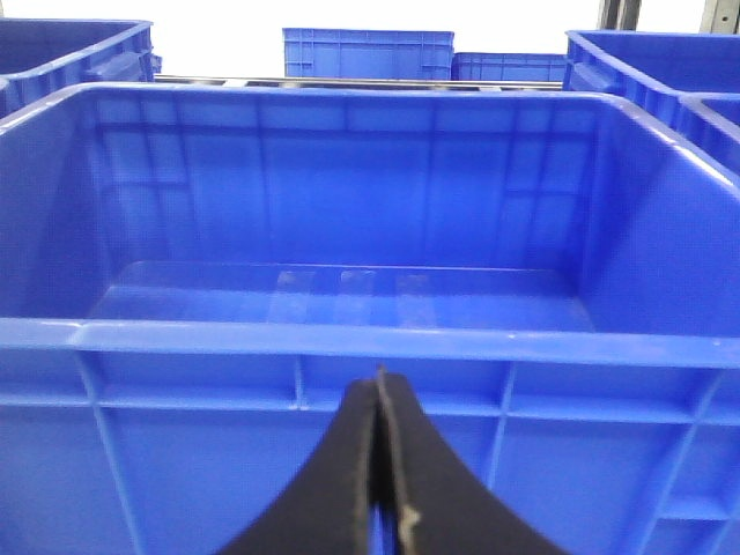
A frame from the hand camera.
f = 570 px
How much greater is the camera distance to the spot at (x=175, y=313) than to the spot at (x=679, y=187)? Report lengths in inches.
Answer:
4.6
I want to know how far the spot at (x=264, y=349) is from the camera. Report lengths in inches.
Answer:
6.9
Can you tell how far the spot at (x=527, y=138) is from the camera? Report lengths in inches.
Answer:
18.0
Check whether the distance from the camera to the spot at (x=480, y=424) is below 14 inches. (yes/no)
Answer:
Yes.
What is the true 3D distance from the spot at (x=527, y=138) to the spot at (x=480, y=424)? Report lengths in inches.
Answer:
12.5
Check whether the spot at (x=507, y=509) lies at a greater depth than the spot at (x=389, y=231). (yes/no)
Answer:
No.
